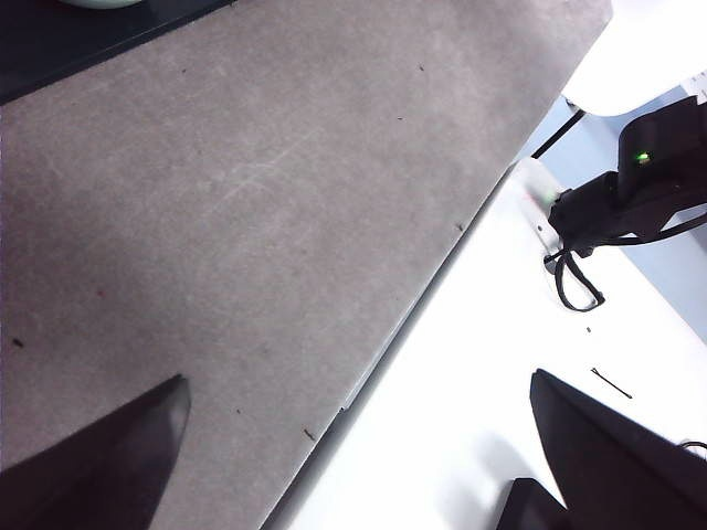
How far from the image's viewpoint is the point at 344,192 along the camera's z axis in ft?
1.232

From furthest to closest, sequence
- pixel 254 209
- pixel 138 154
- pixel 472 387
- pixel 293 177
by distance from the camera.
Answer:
pixel 472 387 > pixel 293 177 > pixel 254 209 > pixel 138 154

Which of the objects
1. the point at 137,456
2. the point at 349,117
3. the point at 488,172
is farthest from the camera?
the point at 488,172

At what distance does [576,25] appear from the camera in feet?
2.245

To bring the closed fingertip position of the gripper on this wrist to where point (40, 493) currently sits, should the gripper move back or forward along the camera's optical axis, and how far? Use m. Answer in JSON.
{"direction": "back", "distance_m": 0.049}

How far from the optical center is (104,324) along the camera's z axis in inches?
10.28

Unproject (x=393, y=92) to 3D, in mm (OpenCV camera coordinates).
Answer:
(28, -153, 443)

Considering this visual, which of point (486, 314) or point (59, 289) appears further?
point (486, 314)

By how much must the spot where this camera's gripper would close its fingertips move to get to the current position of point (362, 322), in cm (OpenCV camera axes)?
(0.0, 1.0, 22.3)

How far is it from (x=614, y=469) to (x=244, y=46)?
368mm

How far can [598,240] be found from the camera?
0.464m

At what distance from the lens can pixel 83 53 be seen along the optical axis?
0.300m

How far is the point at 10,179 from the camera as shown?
259mm

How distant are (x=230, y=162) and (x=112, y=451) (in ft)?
0.871

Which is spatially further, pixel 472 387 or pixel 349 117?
pixel 349 117

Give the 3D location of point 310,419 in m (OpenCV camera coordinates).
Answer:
(-0.031, 0.093, 0.304)

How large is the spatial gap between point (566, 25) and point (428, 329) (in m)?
0.517

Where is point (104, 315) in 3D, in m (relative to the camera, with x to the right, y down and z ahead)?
(-0.134, 0.026, 0.263)

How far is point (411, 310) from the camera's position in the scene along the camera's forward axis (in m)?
0.380

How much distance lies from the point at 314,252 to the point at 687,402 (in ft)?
1.460

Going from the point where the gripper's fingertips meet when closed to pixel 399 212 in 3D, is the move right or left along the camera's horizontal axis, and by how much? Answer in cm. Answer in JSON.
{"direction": "right", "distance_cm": 2.9}

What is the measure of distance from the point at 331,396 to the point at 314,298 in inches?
2.53

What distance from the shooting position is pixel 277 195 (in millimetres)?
343

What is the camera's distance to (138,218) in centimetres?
28.8

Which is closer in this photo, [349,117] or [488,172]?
[349,117]

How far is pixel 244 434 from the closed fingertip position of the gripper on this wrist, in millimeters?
183

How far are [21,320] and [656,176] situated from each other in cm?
42.9
